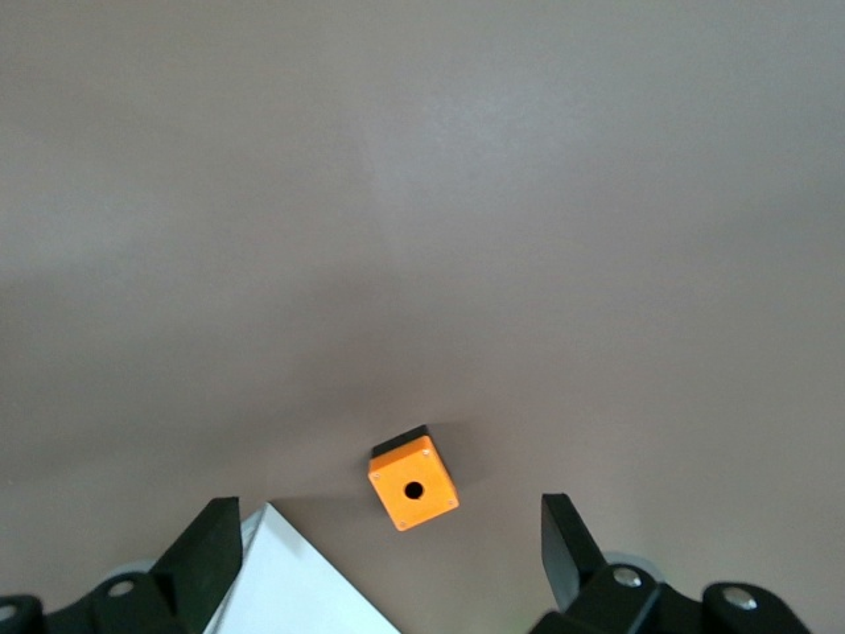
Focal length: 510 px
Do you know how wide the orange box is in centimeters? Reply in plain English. To grasp the orange box, the gripper must open about 7.6 centimeters.
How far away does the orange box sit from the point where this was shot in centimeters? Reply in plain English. Seen from the camera, the orange box lies at a depth of 54.1 centimeters.
